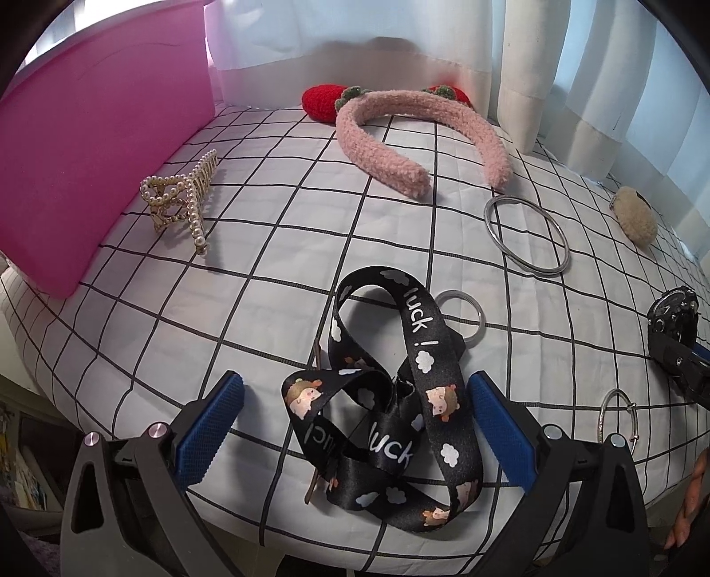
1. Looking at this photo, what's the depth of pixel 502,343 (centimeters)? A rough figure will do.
It's 12 centimeters away.
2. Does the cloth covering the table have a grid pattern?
Yes, black lines on white.
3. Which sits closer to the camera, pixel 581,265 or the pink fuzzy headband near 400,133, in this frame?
Pixel 581,265 is closer to the camera.
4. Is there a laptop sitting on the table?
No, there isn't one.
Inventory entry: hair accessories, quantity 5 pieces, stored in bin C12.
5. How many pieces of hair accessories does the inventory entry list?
The entry lists 5 pieces.
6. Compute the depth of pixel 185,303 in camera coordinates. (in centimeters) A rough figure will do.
The depth is 13 centimeters.
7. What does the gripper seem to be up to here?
It seems to be reaching to pick up the black printed lanyard from the table.
